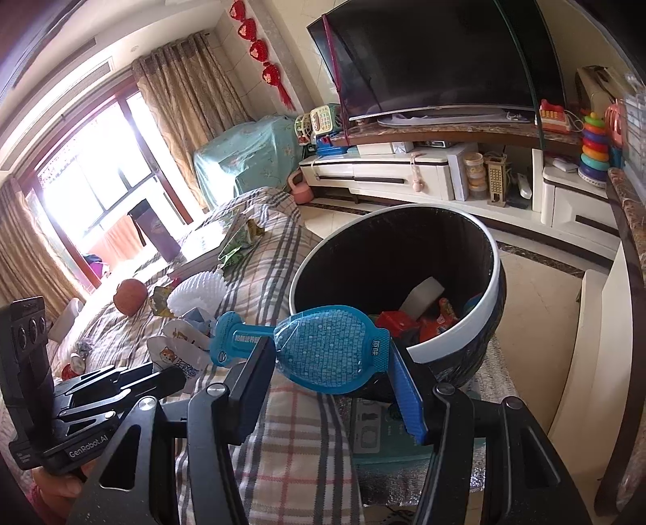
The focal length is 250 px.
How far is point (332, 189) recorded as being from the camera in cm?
165.6

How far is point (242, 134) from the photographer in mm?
1805

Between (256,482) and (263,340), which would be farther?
(256,482)

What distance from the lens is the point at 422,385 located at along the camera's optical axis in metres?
0.08

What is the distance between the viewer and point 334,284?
0.30m

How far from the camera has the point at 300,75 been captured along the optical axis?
4.865 ft

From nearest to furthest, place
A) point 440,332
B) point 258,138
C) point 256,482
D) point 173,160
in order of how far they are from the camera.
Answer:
point 256,482, point 440,332, point 258,138, point 173,160

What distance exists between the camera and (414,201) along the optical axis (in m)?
1.15

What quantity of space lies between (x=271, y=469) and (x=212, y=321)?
128 mm

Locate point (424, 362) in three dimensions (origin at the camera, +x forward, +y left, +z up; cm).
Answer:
(15.4, -6.5, -5.8)

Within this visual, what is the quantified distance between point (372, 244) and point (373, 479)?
375 mm

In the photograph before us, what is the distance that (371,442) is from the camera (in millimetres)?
312

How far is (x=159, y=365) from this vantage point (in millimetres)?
143

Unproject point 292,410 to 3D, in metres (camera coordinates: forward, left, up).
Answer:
(0.177, 0.029, -0.106)

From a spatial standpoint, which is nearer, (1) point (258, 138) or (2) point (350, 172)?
(2) point (350, 172)

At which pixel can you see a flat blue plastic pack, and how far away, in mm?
(327, 355), 114 mm

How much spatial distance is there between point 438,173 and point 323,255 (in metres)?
0.90

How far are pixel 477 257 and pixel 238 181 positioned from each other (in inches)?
66.69
